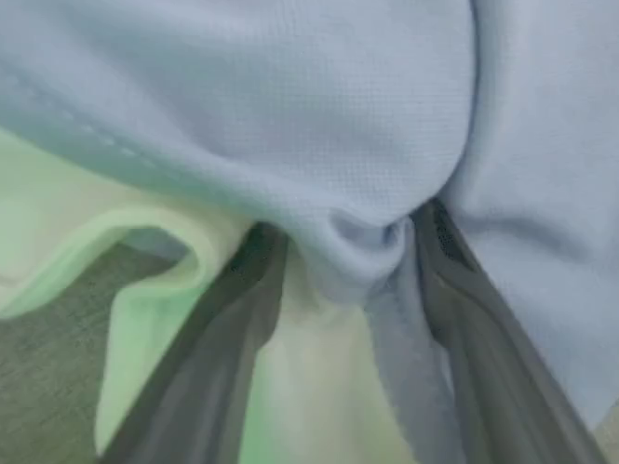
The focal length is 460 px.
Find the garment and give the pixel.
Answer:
(297, 42)

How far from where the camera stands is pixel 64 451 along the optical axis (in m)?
0.105

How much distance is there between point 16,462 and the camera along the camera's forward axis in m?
0.104

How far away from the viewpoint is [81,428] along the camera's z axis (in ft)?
0.346

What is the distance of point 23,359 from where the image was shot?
0.104m
